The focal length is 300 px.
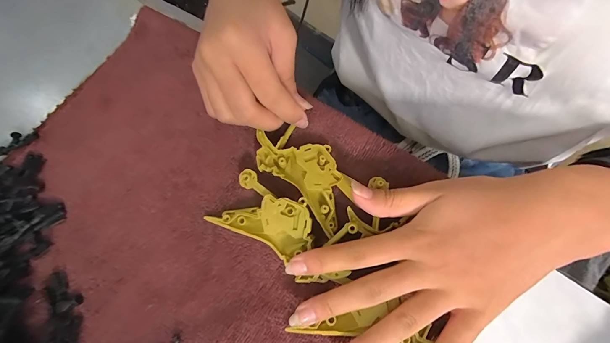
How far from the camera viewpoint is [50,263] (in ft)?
0.718

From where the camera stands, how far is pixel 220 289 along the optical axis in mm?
210

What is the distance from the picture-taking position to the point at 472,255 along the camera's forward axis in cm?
17.2

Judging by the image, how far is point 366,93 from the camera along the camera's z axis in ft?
1.148

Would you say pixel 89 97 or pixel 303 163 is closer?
pixel 303 163

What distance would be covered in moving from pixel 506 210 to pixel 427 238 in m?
0.046

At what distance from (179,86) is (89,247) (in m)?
0.145

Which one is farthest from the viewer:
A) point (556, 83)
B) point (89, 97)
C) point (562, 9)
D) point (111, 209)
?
point (89, 97)

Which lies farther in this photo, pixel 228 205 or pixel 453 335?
pixel 228 205

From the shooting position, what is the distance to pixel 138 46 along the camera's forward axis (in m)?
0.269

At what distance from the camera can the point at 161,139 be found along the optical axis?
245mm

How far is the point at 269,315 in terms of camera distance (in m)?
0.201

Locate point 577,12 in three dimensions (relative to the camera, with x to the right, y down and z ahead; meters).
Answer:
(0.140, -0.082, 0.154)

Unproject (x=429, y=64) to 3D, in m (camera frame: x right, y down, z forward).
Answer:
(0.102, -0.088, 0.244)

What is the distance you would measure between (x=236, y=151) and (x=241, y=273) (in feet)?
0.307

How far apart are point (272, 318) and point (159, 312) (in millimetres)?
78

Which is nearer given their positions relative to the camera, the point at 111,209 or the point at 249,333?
the point at 249,333

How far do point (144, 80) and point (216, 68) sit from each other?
0.113 m

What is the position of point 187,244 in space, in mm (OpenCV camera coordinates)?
(-86, 53, 218)

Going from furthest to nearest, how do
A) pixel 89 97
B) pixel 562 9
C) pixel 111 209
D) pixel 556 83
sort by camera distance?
1. pixel 89 97
2. pixel 111 209
3. pixel 556 83
4. pixel 562 9

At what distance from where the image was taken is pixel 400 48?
0.833ft

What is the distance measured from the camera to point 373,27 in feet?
0.836

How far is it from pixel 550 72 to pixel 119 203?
31.1cm
